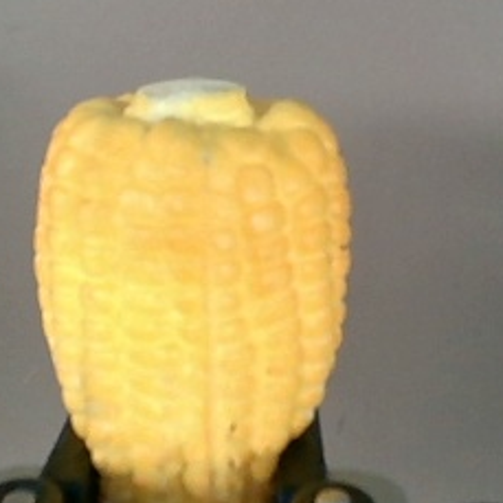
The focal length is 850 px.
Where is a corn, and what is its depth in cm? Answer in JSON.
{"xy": [192, 244], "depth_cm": 11.8}
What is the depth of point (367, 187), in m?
0.34
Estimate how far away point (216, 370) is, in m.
0.12
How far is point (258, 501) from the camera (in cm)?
12.9
